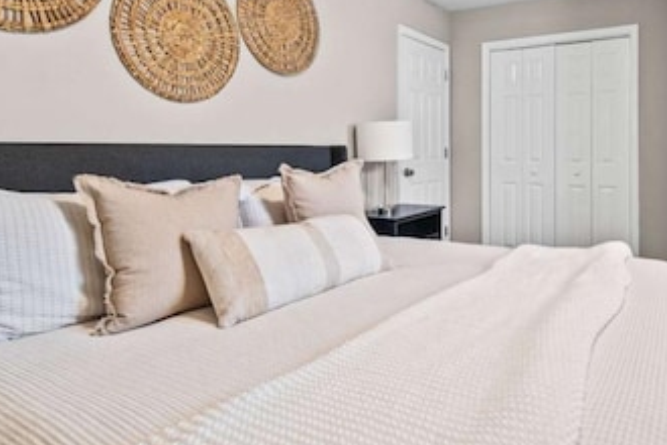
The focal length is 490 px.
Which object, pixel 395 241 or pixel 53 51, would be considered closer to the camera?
pixel 53 51

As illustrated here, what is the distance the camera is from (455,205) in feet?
14.6

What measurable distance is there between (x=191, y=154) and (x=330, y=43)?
1.27 metres

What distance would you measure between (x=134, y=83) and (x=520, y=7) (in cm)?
323

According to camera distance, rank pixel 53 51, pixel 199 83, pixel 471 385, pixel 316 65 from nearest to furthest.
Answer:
pixel 471 385, pixel 53 51, pixel 199 83, pixel 316 65

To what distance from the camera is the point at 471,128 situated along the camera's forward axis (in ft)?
14.0

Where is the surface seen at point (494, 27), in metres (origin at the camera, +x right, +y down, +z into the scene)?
(1.46, -1.76, 4.06)

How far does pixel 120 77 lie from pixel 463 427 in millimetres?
1962

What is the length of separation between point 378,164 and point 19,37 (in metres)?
2.20

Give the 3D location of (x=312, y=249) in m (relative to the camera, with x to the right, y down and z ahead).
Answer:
(-0.05, 0.08, 1.72)

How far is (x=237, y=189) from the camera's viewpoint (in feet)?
6.13

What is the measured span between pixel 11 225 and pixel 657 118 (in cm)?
382

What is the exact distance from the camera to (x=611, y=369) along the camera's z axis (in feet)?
3.05

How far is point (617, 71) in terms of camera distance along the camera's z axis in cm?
343

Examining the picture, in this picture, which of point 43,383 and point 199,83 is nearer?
point 43,383

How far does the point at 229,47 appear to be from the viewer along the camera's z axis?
2500 mm

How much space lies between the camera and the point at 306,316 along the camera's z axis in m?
1.48

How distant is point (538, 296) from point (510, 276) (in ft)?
0.81

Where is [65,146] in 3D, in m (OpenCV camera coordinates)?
(-0.91, -0.29, 2.00)

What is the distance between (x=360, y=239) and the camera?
190 centimetres

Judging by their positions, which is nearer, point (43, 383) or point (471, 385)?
point (471, 385)

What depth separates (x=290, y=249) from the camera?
1668mm

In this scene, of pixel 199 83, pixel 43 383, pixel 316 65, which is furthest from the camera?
pixel 316 65
